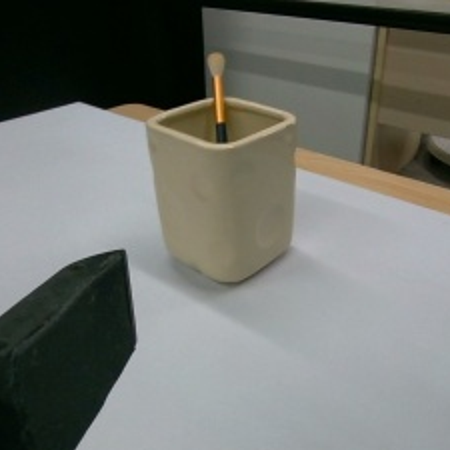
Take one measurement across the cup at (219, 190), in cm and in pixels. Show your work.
Actual size ≈ 9.2 cm
Opposite edges: (157, 190), (293, 190)
Size in the image = 293 - 157 = 136 px
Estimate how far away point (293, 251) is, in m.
0.347
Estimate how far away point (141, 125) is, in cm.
58.8
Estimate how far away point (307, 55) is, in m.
1.525
